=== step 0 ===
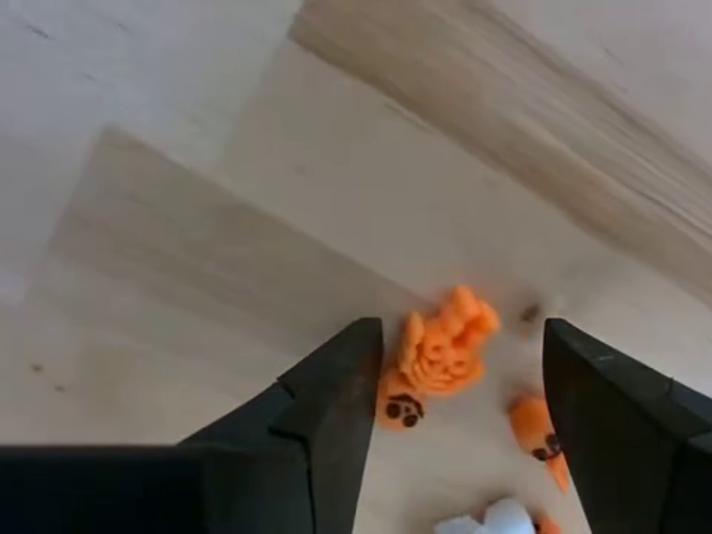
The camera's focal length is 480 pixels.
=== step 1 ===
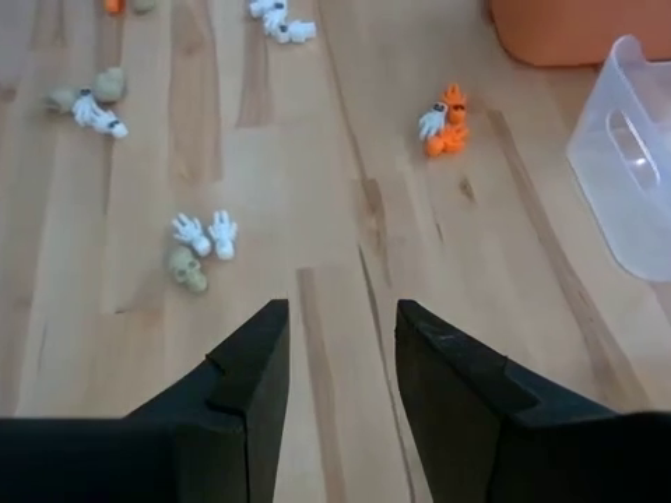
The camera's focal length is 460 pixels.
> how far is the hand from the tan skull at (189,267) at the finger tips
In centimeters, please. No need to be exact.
20
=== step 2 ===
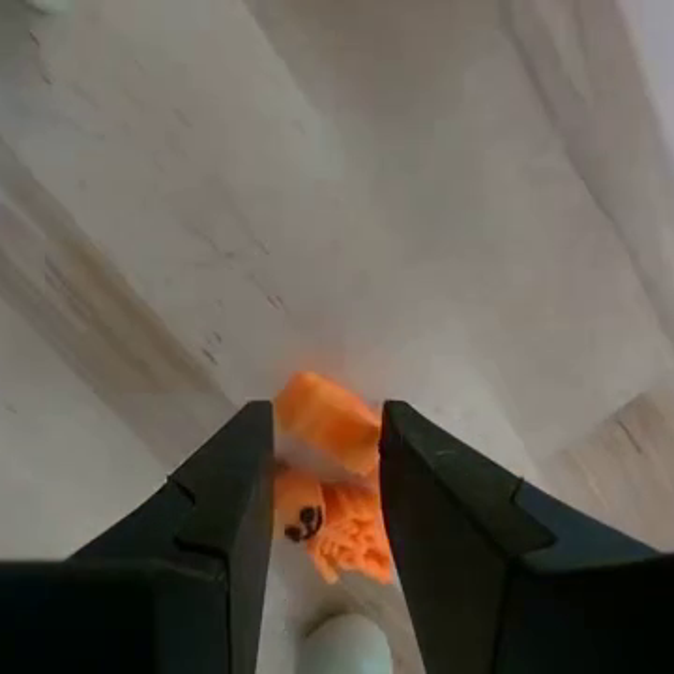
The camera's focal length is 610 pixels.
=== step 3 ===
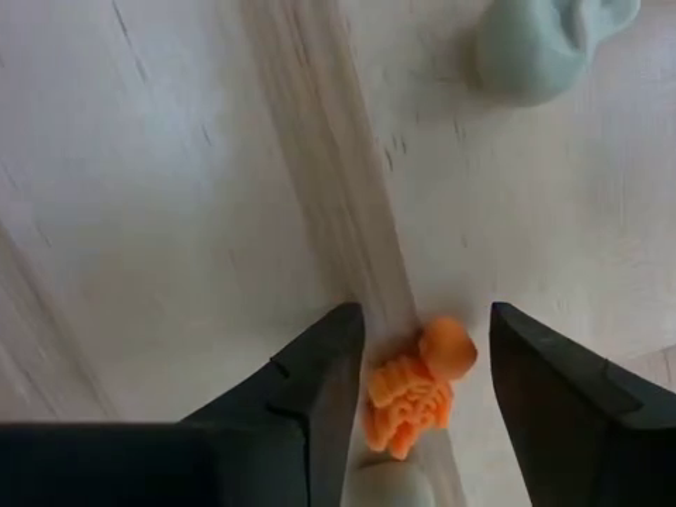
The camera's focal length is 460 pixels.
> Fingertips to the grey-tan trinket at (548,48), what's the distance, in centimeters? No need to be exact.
6
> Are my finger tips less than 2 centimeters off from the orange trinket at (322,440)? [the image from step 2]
yes
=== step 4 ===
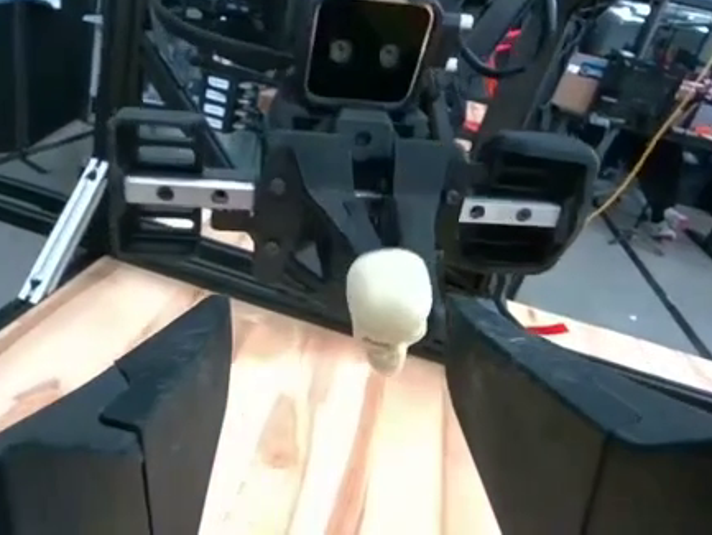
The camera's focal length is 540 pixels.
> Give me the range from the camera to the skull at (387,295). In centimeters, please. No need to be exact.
13
